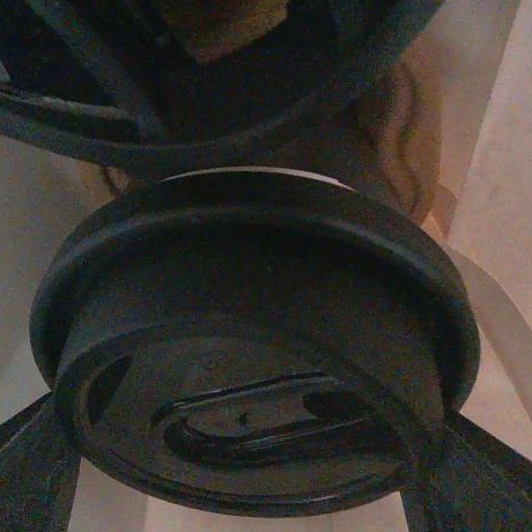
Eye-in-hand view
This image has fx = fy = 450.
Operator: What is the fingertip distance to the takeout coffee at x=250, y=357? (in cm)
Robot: Something like 2.3 centimetres.
